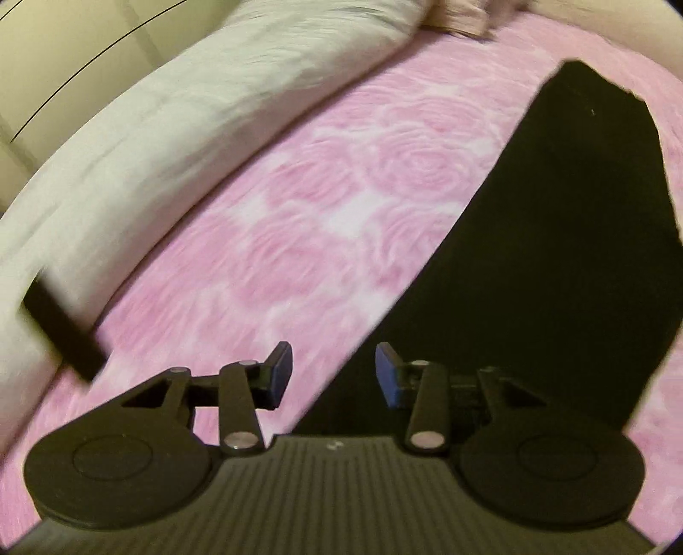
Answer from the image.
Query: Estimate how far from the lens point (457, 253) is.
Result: 26.5 centimeters.
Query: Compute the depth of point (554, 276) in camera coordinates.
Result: 22.9 centimeters.
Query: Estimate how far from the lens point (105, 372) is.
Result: 29.5 centimeters.
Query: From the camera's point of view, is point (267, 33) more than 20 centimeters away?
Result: Yep.
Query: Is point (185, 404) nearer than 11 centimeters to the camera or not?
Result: Yep.
